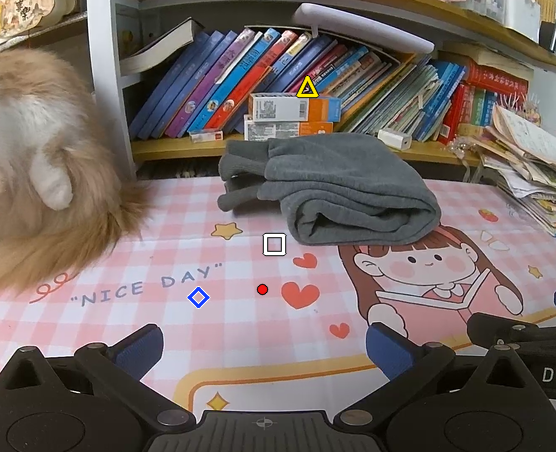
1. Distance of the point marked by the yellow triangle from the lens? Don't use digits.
Fifty centimetres.
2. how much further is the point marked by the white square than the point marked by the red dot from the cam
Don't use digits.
Six centimetres.
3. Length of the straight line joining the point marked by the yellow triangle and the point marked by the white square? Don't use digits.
Thirty-one centimetres.
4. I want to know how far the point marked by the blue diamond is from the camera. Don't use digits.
Twenty-six centimetres.
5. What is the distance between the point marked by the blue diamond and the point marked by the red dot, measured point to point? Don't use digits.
Six centimetres.
